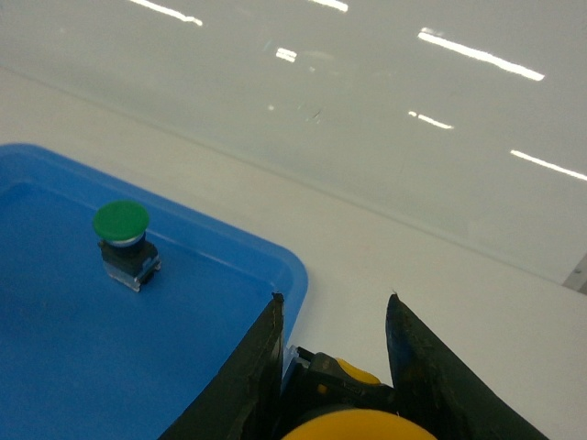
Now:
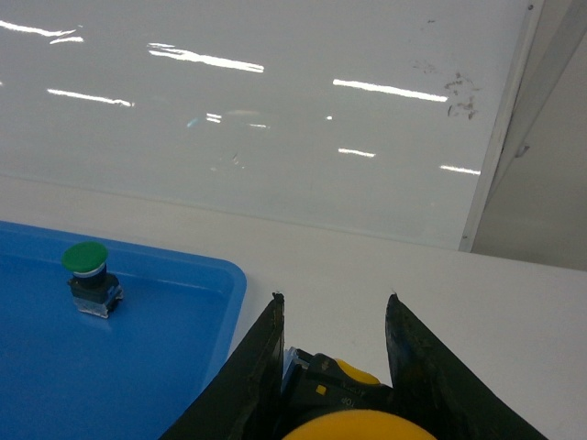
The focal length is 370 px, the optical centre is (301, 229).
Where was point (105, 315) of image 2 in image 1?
[136, 288]
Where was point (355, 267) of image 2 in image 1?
[435, 281]
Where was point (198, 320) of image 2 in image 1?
[241, 315]
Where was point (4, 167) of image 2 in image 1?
[57, 77]
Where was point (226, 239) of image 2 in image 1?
[287, 214]
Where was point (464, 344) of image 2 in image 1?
[559, 417]
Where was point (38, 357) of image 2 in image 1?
[55, 324]
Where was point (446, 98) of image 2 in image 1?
out of view
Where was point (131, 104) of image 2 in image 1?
[203, 25]
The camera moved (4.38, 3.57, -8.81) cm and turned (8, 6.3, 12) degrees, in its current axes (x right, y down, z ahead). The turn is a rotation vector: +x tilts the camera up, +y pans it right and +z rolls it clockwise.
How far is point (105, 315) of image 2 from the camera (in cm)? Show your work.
Same point in image 1: (136, 288)
Lens distortion: small
Without the rotation = (136, 288) rotated by (-8, -6.3, -12) degrees = (100, 389)
Shift in y = 389 - 315 = 74 px
Pixels from centre = 389 - 229 = 160 px
Depth = (focal length * move down - pixels from centre * move ahead) / shift = (370 * 3.57 - 160 * (-8.81)) / 74 = (1320.9 - (-1409.6)) / 74 = 2730.5 / 74 = 36.9 cm
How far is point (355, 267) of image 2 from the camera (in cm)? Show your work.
Same point in image 1: (435, 281)
Lens distortion: small
Without the rotation = (435, 281) rotated by (-8, -6.3, -12) degrees = (406, 307)
Shift in x = 406 - 355 = 51 px
Pixels from centre = 406 - 301 = 105 px
Depth = (focal length * move right - pixels from centre * move ahead) / shift = (370 * 4.38 - 105 * (-8.81)) / 51 = (1620.6 - (-925.05)) / 51 = 2545.65 / 51 = 49.9 cm
